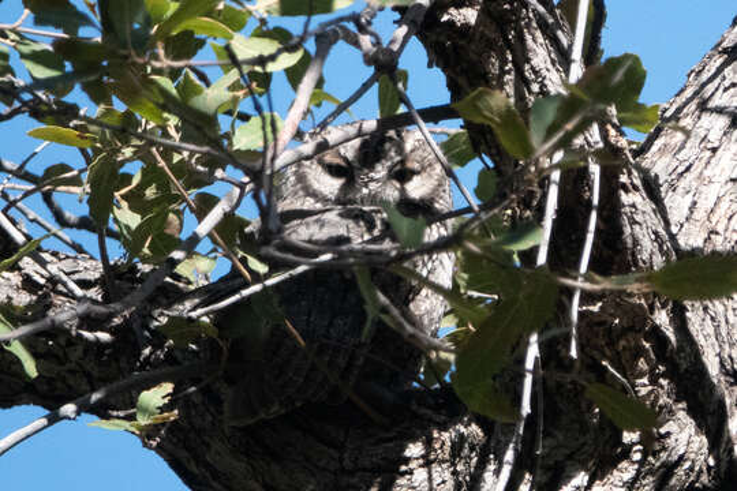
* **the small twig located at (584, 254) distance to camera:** 691 millimetres
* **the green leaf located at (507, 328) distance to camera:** 555 millimetres
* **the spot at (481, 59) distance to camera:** 765 millimetres
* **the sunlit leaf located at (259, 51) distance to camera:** 661 millimetres
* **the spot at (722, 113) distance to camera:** 1003 millimetres
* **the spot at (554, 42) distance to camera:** 785 millimetres
